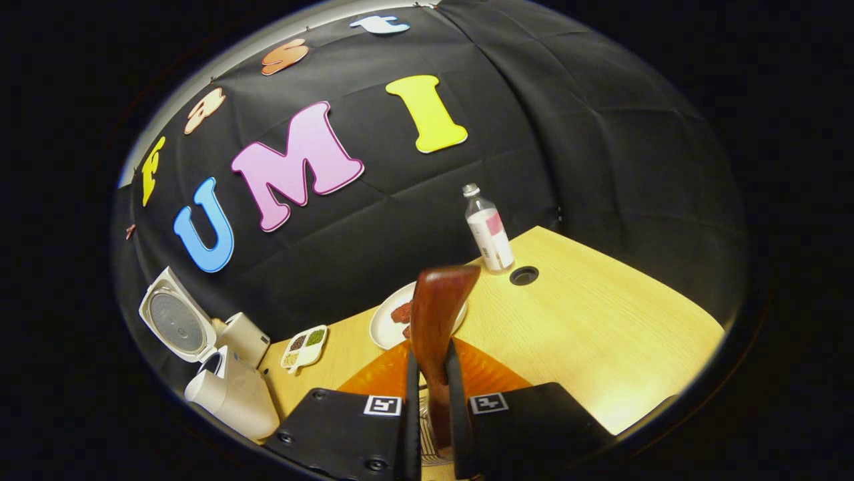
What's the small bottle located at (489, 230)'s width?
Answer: 5.8 centimeters
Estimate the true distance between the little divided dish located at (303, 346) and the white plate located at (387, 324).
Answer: 26.7 centimeters
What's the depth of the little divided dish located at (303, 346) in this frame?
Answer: 42.7 centimeters
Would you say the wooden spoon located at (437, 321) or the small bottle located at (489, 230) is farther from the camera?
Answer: the small bottle
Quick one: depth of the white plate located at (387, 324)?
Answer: 40.5 centimeters
